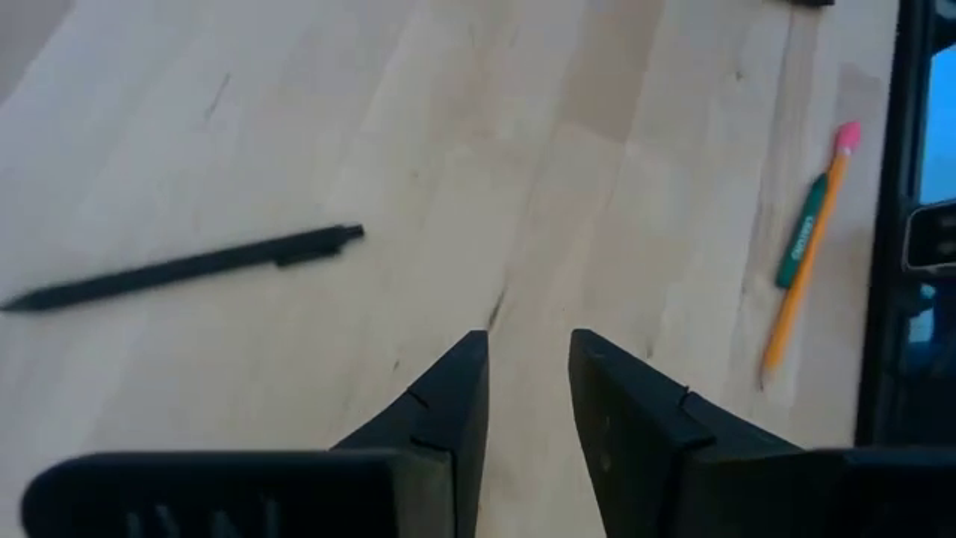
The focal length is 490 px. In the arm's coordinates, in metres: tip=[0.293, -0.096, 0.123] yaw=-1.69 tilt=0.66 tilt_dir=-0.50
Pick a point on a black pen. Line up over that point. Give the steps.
Black pen: at (309, 245)
Going straight down, the gripper lands at: (428, 380)
Error right in the picture ≈ -0.059 m
Error up in the picture ≈ 0.060 m
Picture right, in the arm's axes = (cos(yaw), sin(yaw)) = (cos(-1.69), sin(-1.69)) = (-0.119, -0.993)
Picture up, in the arm's axes = (-sin(yaw), cos(yaw)) = (0.993, -0.119)
Move = error right * picture right + error up * picture up = -0.059 * (-0.119, -0.993) + 0.060 * (0.993, -0.119) = (0.067, 0.051) m
New position = tip + move = (0.293, -0.096) + (0.067, 0.051) = (0.360, -0.045) m
Distance to move = sqrt(0.067^2 + 0.051^2) = 0.084 m
Lined up before the move (within 0.02 m)? 0.084 >= 0.02, so no
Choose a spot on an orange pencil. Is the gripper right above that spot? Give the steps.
Orange pencil: at (847, 133)
Going straight down, the gripper lands at: (428, 380)
Error right in the picture ≈ 0.278 m
Error up in the picture ≈ 0.164 m
Picture right, in the arm's axes = (cos(yaw), sin(yaw)) = (cos(-1.69), sin(-1.69)) = (-0.119, -0.993)
Picture up, in the arm's axes = (-sin(yaw), cos(yaw)) = (0.993, -0.119)
Move = error right * picture right + error up * picture up = 0.278 * (-0.119, -0.993) + 0.164 * (0.993, -0.119) = (0.130, -0.296) m
New position = tip + move = (0.293, -0.096) + (0.130, -0.296) = (0.423, -0.392) m
Distance to move = sqrt(0.130^2 + (-0.296)^2) = 0.323 m
Lined up (within 0.02 m)? 0.323 >= 0.02, so no
